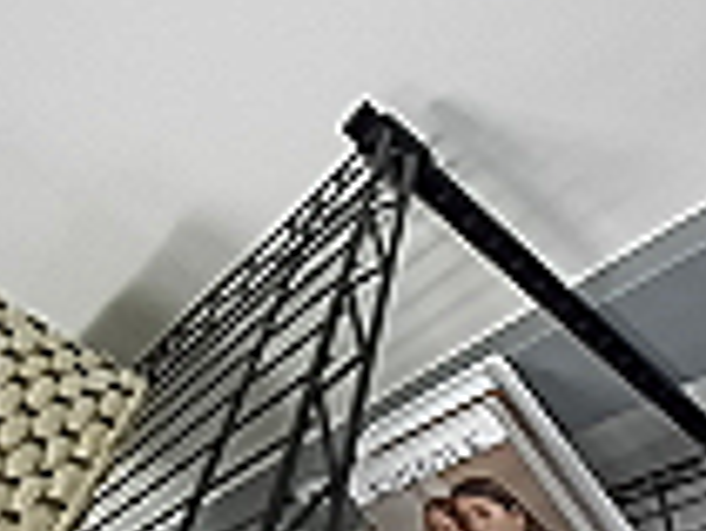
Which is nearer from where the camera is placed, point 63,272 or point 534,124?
point 534,124

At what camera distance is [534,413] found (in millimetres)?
477

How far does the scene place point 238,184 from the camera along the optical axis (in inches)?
19.65

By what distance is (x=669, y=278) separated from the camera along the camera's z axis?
432mm

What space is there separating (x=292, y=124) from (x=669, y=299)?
1.060 feet

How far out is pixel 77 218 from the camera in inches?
22.06

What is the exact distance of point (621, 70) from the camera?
1.258ft

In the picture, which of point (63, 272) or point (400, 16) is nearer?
point (400, 16)

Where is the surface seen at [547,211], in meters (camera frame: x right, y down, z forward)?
(0.155, -0.043, 0.457)

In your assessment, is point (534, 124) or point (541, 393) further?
point (541, 393)

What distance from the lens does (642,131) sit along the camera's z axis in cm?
40.4

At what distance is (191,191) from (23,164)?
15.3 cm

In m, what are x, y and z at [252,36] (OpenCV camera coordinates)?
(-0.069, -0.159, 0.420)

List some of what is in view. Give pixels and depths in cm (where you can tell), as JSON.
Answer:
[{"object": "grid", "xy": [272, 399]}, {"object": "magazine", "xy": [500, 520], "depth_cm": 45.9}]

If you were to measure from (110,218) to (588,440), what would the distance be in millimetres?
525

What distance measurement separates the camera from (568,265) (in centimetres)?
48.1

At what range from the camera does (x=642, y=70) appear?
381mm

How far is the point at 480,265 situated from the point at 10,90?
409mm
